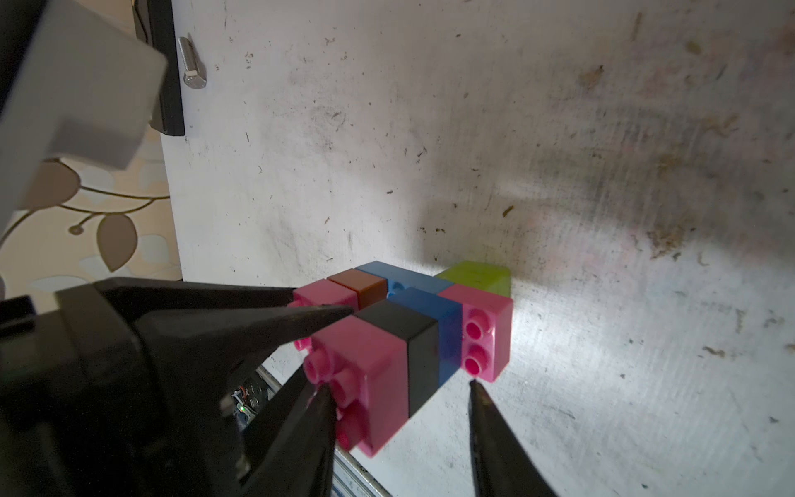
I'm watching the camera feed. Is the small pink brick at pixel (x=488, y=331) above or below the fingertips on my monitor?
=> above
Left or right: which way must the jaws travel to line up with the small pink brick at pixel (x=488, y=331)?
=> right
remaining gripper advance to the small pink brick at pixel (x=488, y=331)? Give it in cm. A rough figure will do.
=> 3
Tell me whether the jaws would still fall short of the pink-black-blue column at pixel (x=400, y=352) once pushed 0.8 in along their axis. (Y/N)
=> N
